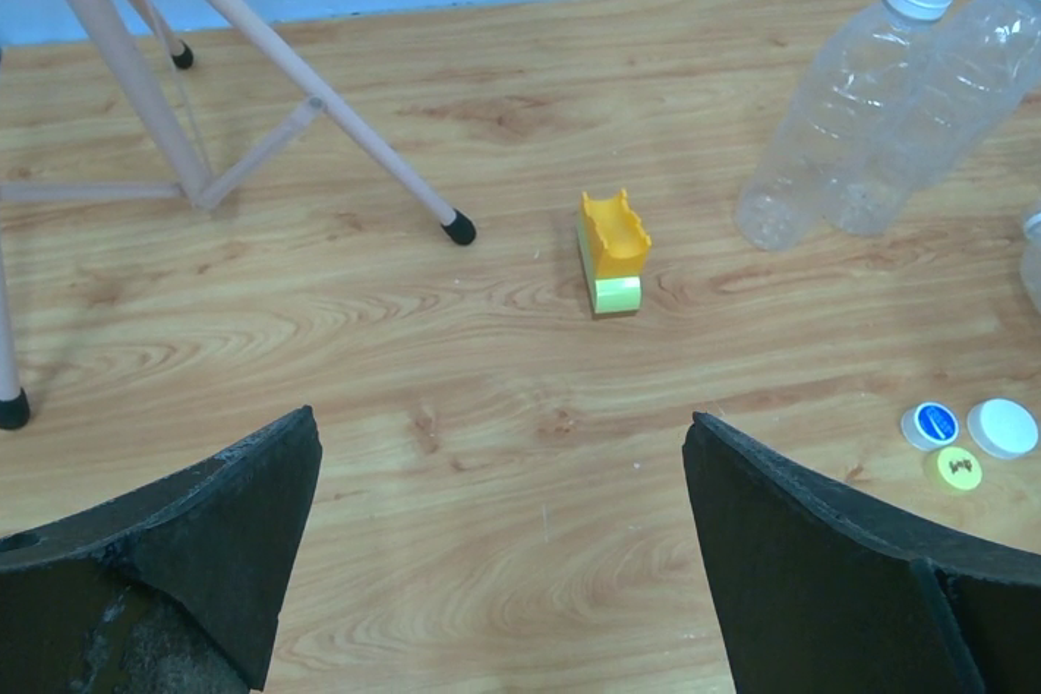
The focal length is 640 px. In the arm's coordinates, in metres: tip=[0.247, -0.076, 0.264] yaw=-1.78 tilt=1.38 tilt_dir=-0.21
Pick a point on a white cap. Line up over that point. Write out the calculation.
White cap: at (1002, 426)
Where the gripper would land: (494, 579)
Error right in the picture ≈ 0.339 m
Error up in the picture ≈ 0.099 m
Picture right, in the arm's axes = (cos(yaw), sin(yaw)) = (cos(-1.78), sin(-1.78)) = (-0.208, -0.978)
Picture up, in the arm's axes = (-sin(yaw), cos(yaw)) = (0.978, -0.208)
Move = error right * picture right + error up * picture up = 0.339 * (-0.208, -0.978) + 0.099 * (0.978, -0.208) = (0.026, -0.352) m
Target = tip + move = (0.247, -0.076) + (0.026, -0.352) = (0.273, -0.428) m
Length of the move = sqrt(0.026^2 + (-0.352)^2) = 0.353 m
Already lined up (within 0.02 m)? 0.353 >= 0.02, so no
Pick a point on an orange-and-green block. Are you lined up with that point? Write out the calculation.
Orange-and-green block: at (614, 243)
Where the gripper would land: (494, 579)
Error right in the picture ≈ 0.077 m
Error up in the picture ≈ 0.211 m
Picture right, in the arm's axes = (cos(yaw), sin(yaw)) = (cos(-1.78), sin(-1.78)) = (-0.208, -0.978)
Picture up, in the arm's axes = (-sin(yaw), cos(yaw)) = (0.978, -0.208)
Move = error right * picture right + error up * picture up = 0.077 * (-0.208, -0.978) + 0.211 * (0.978, -0.208) = (0.190, -0.119) m
Target = tip + move = (0.247, -0.076) + (0.190, -0.119) = (0.437, -0.195) m
Length of the move = sqrt(0.190^2 + (-0.119)^2) = 0.224 m
Lined up (within 0.02 m)? 0.224 >= 0.02, so no
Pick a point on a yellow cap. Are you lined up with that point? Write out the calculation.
Yellow cap: at (955, 467)
Where the gripper would land: (494, 579)
Error right in the picture ≈ 0.299 m
Error up in the picture ≈ 0.071 m
Picture right, in the arm's axes = (cos(yaw), sin(yaw)) = (cos(-1.78), sin(-1.78)) = (-0.208, -0.978)
Picture up, in the arm's axes = (-sin(yaw), cos(yaw)) = (0.978, -0.208)
Move = error right * picture right + error up * picture up = 0.299 * (-0.208, -0.978) + 0.071 * (0.978, -0.208) = (0.007, -0.307) m
Target = tip + move = (0.247, -0.076) + (0.007, -0.307) = (0.254, -0.383) m
Length of the move = sqrt(0.007^2 + (-0.307)^2) = 0.307 m
Lined up (within 0.02 m)? 0.307 >= 0.02, so no
